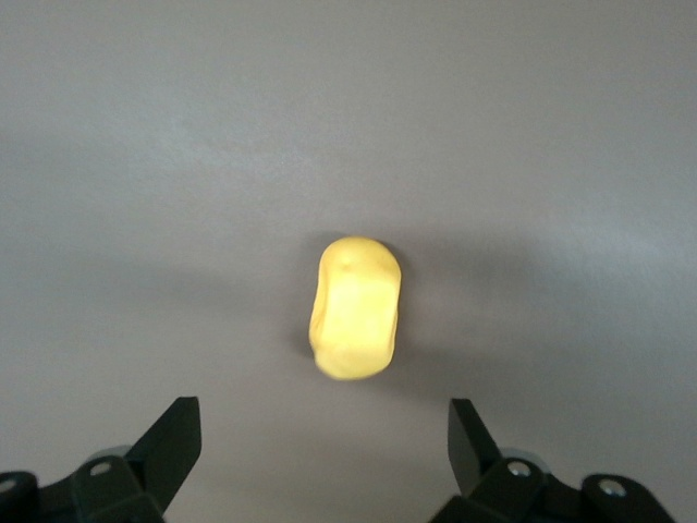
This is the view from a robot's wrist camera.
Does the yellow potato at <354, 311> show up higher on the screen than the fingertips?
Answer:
Yep
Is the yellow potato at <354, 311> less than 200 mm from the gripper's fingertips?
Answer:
Yep
